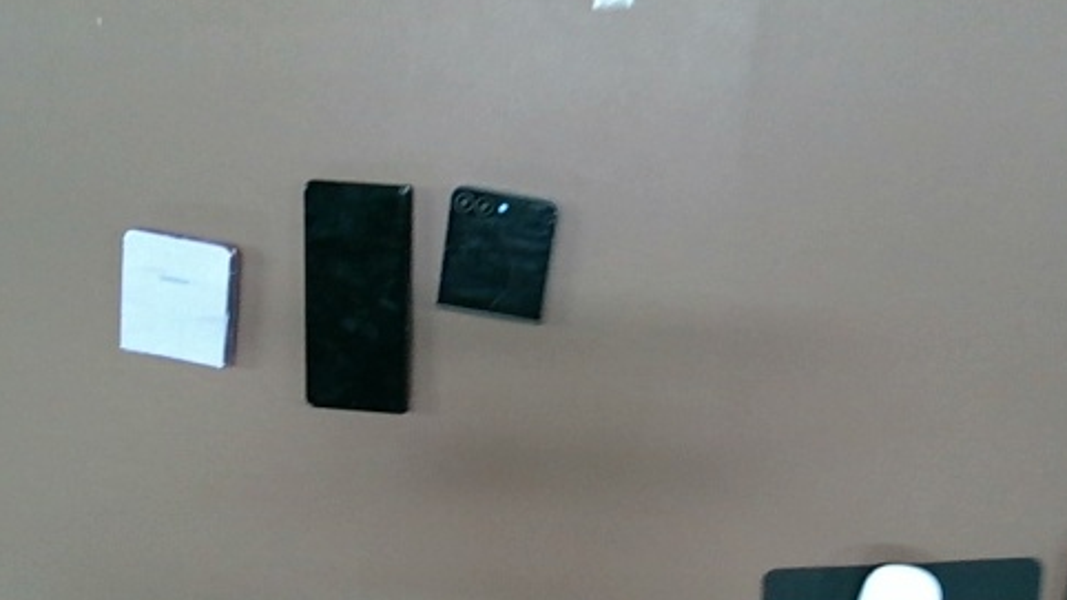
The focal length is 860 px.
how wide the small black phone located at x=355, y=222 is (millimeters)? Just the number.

71

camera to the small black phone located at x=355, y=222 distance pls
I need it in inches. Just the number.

22.4

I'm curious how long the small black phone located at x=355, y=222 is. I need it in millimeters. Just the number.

156

